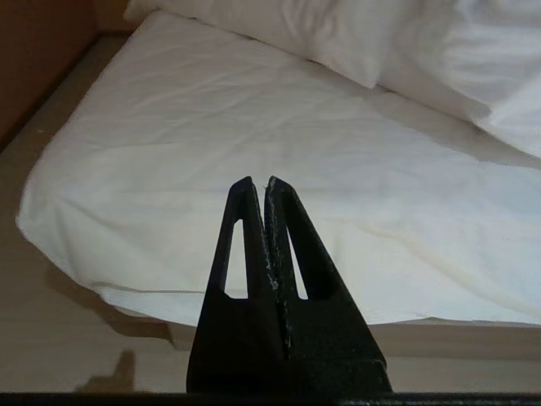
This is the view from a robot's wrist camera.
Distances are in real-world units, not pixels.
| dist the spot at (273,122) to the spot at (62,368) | 75.4 centimetres. |
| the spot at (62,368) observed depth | 81.7 centimetres. |
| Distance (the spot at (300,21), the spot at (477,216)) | 50.6 centimetres. |
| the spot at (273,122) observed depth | 60.1 centimetres. |
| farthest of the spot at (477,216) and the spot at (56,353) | The spot at (56,353). |
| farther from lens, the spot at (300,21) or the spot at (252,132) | The spot at (300,21). |
